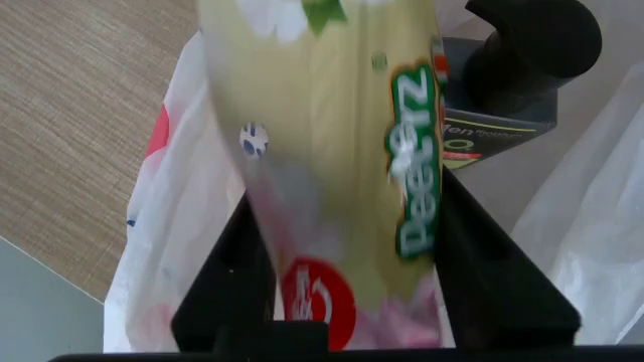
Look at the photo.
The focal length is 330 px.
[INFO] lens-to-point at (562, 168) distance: 20.9 centimetres
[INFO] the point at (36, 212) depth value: 19.2 centimetres
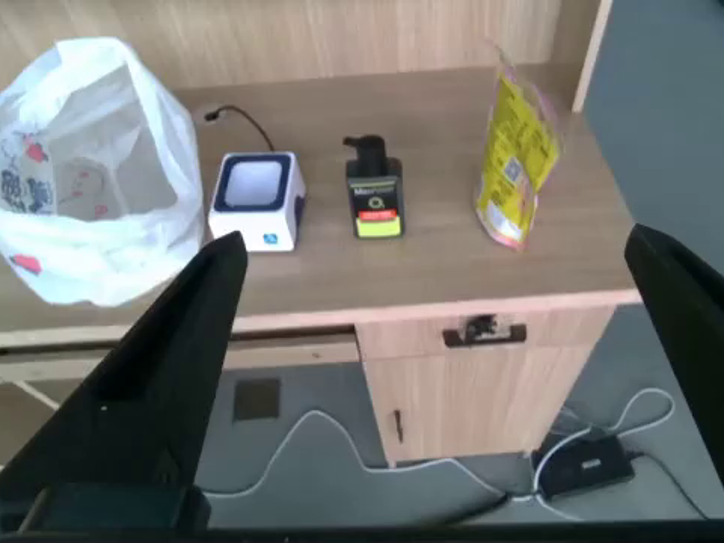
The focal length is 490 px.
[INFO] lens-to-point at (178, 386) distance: 8.3 centimetres
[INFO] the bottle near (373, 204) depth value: 54.3 centimetres
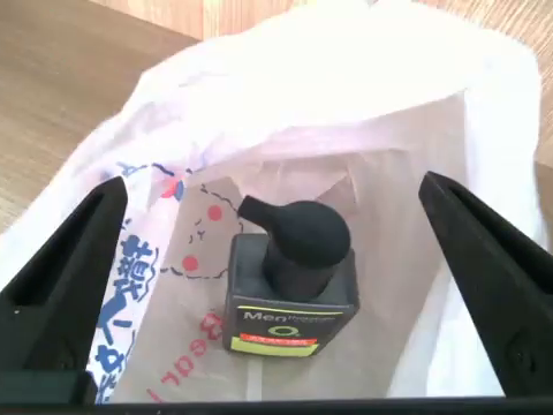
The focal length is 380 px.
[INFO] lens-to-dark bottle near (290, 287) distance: 14.6 centimetres
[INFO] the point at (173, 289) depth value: 24.0 centimetres
